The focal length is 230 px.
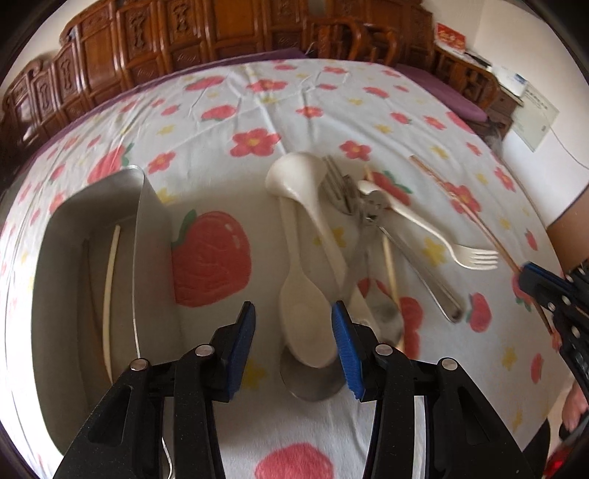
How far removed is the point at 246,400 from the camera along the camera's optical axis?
11.5 cm

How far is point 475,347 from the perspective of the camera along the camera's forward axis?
0.419 ft

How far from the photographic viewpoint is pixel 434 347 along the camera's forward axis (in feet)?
0.428

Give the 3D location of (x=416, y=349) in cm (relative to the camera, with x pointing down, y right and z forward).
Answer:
(6.9, 8.5, 13.1)

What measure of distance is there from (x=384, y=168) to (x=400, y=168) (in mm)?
21

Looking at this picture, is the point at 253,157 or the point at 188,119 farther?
the point at 188,119

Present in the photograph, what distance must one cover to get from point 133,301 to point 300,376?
9.6 centimetres

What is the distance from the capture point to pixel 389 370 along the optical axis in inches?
2.56

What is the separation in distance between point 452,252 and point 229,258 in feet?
0.618

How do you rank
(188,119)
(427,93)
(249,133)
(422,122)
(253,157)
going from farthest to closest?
(427,93) → (422,122) → (188,119) → (249,133) → (253,157)

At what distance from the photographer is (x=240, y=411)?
0.365 ft

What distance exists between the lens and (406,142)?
239mm

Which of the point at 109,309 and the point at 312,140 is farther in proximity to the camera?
the point at 312,140

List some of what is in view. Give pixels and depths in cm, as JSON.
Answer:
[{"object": "metal spoon", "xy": [313, 383], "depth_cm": 11.1}]

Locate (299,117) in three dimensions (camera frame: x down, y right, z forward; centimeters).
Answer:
(-16.7, 0.7, 24.9)

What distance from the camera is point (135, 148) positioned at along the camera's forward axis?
8.90 inches

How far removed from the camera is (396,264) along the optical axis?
0.526 feet

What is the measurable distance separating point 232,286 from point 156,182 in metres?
0.144
